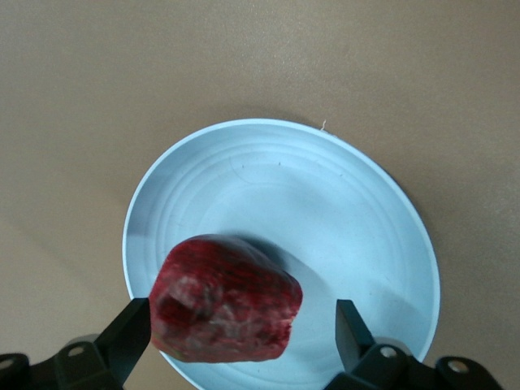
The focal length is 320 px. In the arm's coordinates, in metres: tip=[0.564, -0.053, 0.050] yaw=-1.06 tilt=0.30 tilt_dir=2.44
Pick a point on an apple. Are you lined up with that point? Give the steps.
Apple: at (226, 299)
Going straight down, the gripper lands at: (242, 317)
Offset right in the image ≈ -0.001 m
Offset up in the image ≈ 0.019 m
Image right, in the arm's axes = (cos(yaw), sin(yaw)) = (cos(-1.06), sin(-1.06)) = (0.489, -0.872)
Image up, in the arm's axes = (-sin(yaw), cos(yaw)) = (0.872, 0.489)
Move = offset right × image right + offset up × image up = -0.001 × (0.489, -0.872) + 0.019 × (0.872, 0.489) = (0.016, 0.010) m
New position = tip + move = (0.564, -0.053) + (0.016, 0.010) = (0.580, -0.043) m
Length of the move = √(0.016² + 0.010²) = 0.019 m
Lined up (within 0.02 m)? 0.019 < 0.02, so yes
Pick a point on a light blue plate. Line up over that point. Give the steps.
Light blue plate: at (357, 219)
Going straight down, the gripper lands at: (242, 317)
Offset right in the image ≈ 0.055 m
Offset up in the image ≈ 0.044 m
Image right, in the arm's axes = (cos(yaw), sin(yaw)) = (cos(-1.06), sin(-1.06)) = (0.489, -0.872)
Image up, in the arm's axes = (-sin(yaw), cos(yaw)) = (0.872, 0.489)
Move = offset right × image right + offset up × image up = 0.055 × (0.489, -0.872) + 0.044 × (0.872, 0.489) = (0.065, -0.026) m
New position = tip + move = (0.564, -0.053) + (0.065, -0.026) = (0.629, -0.079) m
Length of the move = √(0.065² + (-0.026)²) = 0.070 m
Lined up before the move (within 0.02 m)? 0.070 ≥ 0.02, so no
